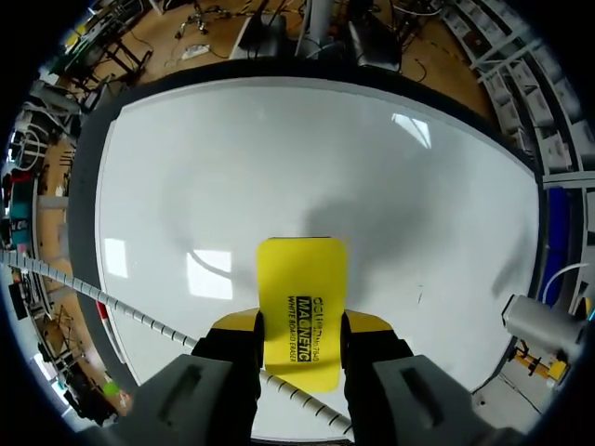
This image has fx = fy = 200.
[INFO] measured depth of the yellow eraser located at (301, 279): 10.1cm
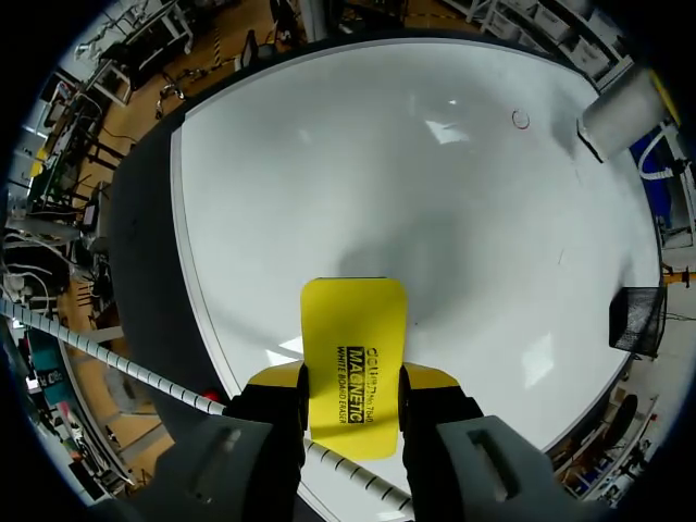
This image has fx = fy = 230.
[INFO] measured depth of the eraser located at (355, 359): 10.0cm
